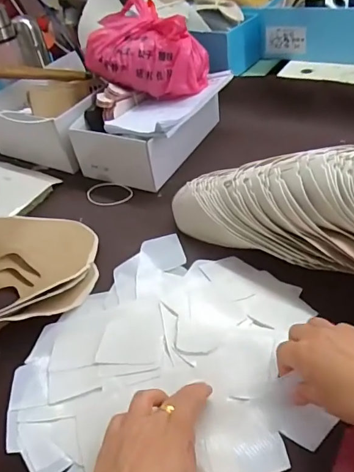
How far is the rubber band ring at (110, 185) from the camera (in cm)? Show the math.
Edges: (86, 195), (133, 192)
Actual span: about 7.7 cm
Apparent span = sqrt((133 - 86)^2 + (195 - 192)^2) = 47 px
Focal length: about 420 px
Depth = focal length * actual span / apparent span = 420 * 7.7 / 47 = 68.8 cm
